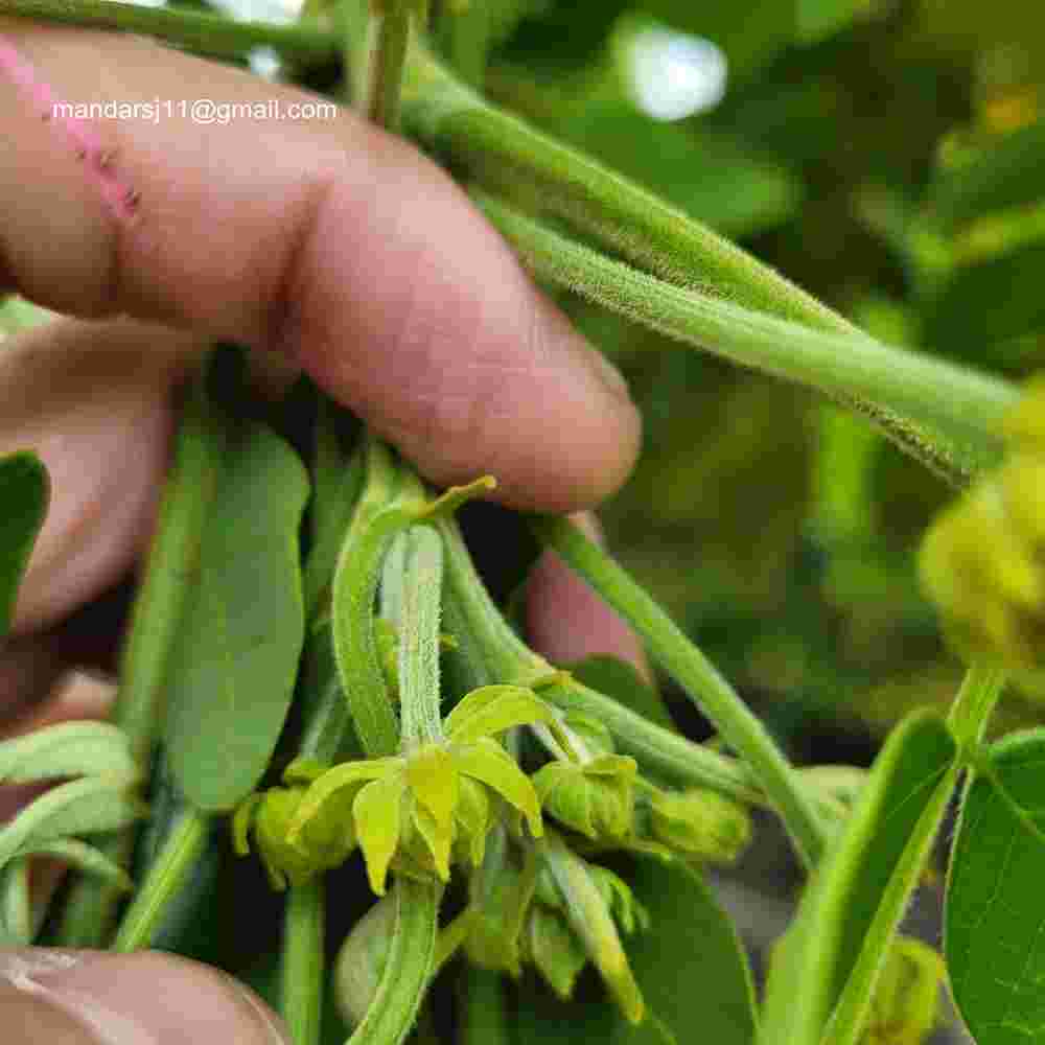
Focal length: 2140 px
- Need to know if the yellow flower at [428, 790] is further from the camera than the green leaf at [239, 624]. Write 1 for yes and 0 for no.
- 0
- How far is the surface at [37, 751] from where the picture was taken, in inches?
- Depth: 7.1 in.
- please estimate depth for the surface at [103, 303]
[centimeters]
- Roughly 20.3 cm.
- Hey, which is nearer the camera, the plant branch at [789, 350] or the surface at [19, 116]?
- I'd say the plant branch at [789, 350].
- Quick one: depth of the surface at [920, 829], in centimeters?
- Its depth is about 15.0 cm.
